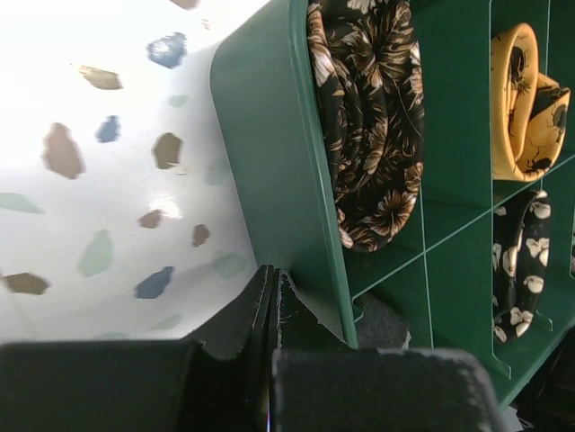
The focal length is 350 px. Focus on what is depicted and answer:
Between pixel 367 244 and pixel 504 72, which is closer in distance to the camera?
pixel 367 244

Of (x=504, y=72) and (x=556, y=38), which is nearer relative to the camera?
(x=504, y=72)

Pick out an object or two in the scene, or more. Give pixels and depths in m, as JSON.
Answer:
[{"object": "green divided tray", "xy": [270, 162], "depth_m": 0.129}]

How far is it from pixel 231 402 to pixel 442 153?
0.184m

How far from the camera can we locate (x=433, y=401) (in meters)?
0.031

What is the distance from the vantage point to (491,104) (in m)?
0.171

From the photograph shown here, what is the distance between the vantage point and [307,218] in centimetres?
11.8

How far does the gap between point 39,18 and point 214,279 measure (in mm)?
126

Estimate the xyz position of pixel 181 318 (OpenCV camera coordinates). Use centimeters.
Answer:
(-5.5, 4.9, 17.2)

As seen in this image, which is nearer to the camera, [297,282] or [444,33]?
[297,282]

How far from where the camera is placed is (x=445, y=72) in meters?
0.181

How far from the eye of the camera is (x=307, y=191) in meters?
0.112

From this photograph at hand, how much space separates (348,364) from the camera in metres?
0.033

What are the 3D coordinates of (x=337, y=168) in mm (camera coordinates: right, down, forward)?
(14, -15, 109)

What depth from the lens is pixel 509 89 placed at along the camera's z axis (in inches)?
6.96

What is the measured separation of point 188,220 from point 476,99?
15.4cm

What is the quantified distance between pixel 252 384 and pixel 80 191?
4.63 inches

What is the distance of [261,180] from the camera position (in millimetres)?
142
